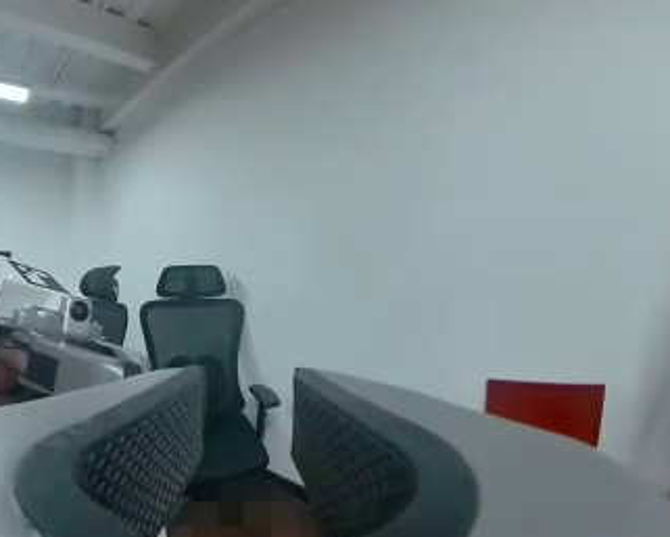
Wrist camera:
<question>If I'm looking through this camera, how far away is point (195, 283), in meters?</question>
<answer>about 1.141m</answer>
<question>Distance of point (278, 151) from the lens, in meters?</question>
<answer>about 1.128m</answer>
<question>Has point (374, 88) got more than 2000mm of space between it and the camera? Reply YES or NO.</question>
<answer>NO</answer>
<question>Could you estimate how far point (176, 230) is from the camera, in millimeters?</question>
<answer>about 1423mm</answer>
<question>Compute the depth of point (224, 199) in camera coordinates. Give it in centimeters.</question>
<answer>about 126.7cm</answer>
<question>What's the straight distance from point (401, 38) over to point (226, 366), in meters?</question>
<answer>about 1.334m</answer>
